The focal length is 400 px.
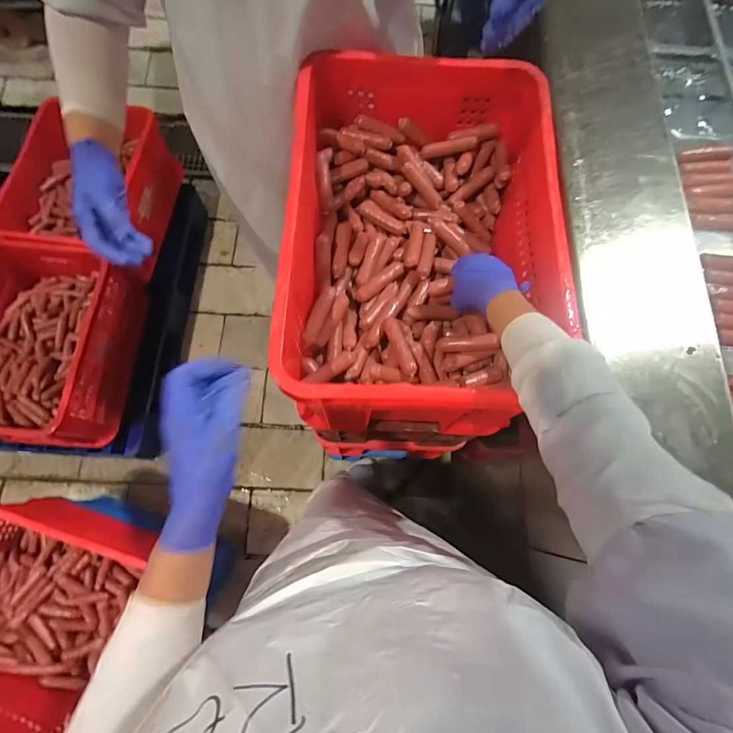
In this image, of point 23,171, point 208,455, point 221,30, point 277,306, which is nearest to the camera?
point 208,455

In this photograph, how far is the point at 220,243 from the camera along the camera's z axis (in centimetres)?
166.6

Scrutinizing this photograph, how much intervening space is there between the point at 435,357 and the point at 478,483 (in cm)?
46.6

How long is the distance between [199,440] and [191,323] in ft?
4.414

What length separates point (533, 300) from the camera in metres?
0.559

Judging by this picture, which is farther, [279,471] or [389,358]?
[279,471]

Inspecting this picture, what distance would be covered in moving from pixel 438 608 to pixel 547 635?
54 millimetres

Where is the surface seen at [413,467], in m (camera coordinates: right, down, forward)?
(0.153, 0.333, 1.329)

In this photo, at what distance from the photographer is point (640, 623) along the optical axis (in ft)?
0.648

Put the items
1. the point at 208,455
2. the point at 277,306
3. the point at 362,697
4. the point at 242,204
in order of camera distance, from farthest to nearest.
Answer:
the point at 242,204 → the point at 277,306 → the point at 208,455 → the point at 362,697

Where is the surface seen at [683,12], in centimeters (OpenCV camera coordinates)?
(58.9, -65.7, 75.2)

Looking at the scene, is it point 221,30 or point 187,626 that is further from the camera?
point 221,30

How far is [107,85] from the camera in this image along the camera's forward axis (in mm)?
565

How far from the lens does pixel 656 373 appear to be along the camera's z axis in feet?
1.626

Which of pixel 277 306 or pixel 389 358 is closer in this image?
pixel 277 306

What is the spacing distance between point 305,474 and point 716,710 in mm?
1301

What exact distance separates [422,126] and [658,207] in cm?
38.6

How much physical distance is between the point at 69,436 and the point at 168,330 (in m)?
0.471

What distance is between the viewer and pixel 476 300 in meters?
0.509

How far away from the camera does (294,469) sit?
1389mm

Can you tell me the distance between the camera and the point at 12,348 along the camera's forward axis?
1.164 m

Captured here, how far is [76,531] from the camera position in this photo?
3.329ft

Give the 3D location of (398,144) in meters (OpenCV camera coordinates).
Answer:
(0.054, -0.375, 0.682)
